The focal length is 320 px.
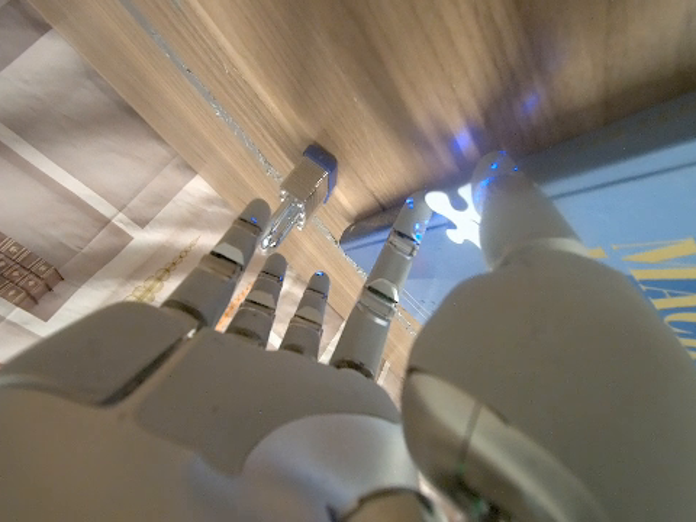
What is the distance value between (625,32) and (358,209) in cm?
18.4

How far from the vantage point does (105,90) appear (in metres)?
0.446

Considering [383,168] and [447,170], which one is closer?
[447,170]

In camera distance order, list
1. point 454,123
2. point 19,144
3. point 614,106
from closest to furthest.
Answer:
point 614,106
point 454,123
point 19,144

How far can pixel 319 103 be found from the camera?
191mm

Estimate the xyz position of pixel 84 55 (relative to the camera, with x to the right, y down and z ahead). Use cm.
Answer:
(-32.6, -23.4, 39.9)

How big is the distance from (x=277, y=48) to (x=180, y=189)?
399 millimetres

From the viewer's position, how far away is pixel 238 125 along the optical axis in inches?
11.12

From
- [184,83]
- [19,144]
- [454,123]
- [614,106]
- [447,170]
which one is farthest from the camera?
[19,144]

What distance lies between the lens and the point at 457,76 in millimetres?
128

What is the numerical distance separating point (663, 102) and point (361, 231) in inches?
6.87

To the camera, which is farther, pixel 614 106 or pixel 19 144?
pixel 19 144

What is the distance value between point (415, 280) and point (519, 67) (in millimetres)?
150

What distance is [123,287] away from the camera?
18.15 inches

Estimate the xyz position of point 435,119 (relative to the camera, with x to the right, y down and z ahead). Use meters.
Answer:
(0.040, -0.059, 0.150)

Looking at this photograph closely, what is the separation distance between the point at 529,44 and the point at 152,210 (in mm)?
524

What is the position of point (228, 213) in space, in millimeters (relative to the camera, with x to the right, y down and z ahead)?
(-204, -74, 548)

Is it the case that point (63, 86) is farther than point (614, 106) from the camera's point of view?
Yes

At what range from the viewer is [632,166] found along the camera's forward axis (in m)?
0.094

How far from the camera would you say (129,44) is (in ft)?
0.960

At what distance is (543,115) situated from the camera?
0.120 m

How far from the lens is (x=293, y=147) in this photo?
0.828 feet

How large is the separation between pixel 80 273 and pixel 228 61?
0.394 metres
